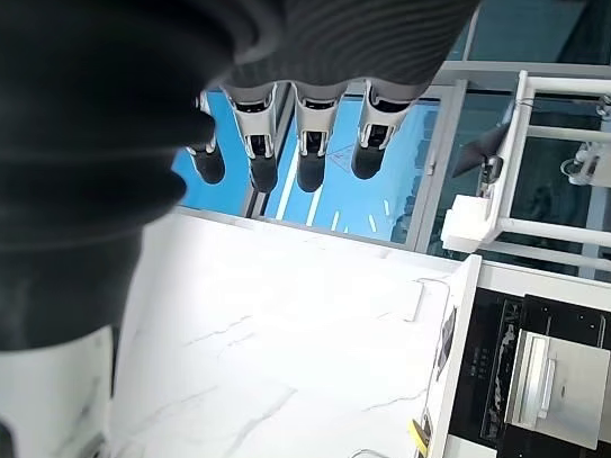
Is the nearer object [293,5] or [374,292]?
[293,5]

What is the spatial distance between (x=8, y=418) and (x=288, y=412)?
1752 millimetres

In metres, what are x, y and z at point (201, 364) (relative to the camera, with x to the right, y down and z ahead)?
(-0.532, 0.691, 1.764)

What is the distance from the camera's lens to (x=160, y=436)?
5.601 feet

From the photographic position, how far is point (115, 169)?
0.052 m

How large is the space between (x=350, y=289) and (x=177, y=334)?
0.949 meters

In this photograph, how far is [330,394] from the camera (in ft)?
5.230

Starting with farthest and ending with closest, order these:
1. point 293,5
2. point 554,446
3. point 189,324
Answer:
point 189,324
point 554,446
point 293,5

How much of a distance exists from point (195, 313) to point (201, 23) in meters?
1.947

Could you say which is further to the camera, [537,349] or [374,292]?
[374,292]

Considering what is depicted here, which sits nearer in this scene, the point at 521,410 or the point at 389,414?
the point at 521,410

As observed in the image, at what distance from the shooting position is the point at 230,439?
5.363ft

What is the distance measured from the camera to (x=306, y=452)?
61.12 inches

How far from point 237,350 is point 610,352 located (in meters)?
1.406

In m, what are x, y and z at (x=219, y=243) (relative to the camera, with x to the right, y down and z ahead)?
(-0.481, 0.084, 1.931)

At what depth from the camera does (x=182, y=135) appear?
0.207ft

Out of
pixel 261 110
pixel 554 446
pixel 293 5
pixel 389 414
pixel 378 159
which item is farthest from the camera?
pixel 389 414

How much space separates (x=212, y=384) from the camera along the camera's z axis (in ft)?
5.659

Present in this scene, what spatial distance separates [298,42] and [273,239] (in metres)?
1.801

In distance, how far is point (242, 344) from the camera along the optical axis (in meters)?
1.746

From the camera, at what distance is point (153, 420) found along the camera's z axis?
173.7 centimetres

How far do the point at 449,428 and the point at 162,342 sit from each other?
1.407 metres

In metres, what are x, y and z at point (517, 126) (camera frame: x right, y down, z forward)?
(0.794, -0.386, 1.405)
